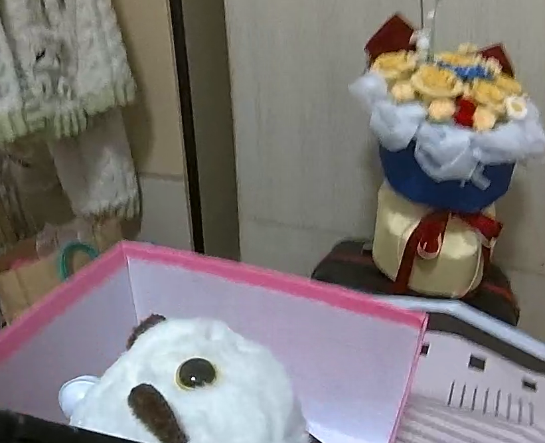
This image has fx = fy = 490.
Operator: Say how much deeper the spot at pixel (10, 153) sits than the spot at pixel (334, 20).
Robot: Roughly 40.6 cm.
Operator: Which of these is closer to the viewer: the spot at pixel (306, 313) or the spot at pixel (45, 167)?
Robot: The closer one is the spot at pixel (306, 313).
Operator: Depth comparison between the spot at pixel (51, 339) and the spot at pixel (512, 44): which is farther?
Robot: I think the spot at pixel (512, 44).
